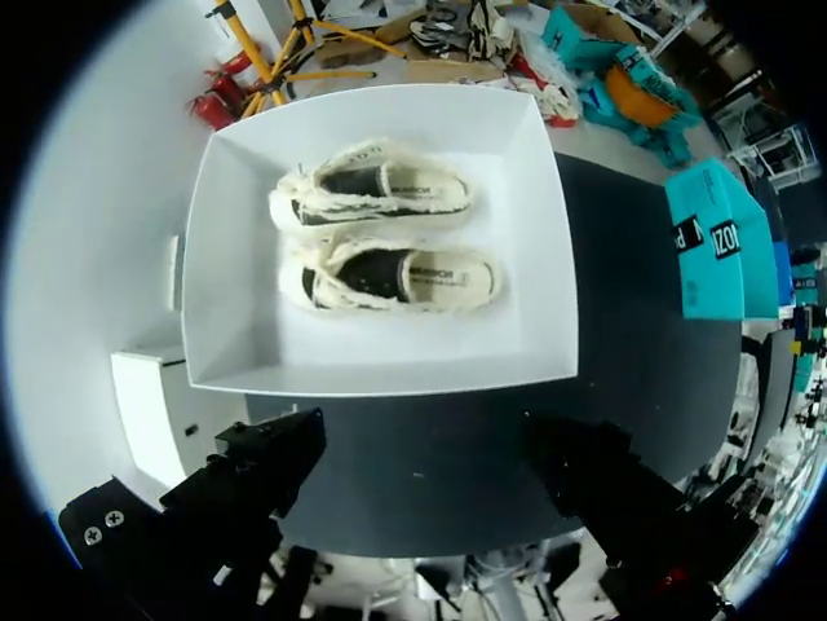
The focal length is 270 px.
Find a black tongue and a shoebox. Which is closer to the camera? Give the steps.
Black tongue: pixel (371, 272), depth ≈ 28.4 cm
Shoebox: pixel (251, 342), depth ≈ 31.4 cm
Compare the depths: 28.4 < 31.4
Closer: black tongue
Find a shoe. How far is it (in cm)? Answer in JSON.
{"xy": [375, 184], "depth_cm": 27.4}
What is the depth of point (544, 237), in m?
0.251
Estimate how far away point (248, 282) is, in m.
0.309
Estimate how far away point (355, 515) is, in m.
0.347
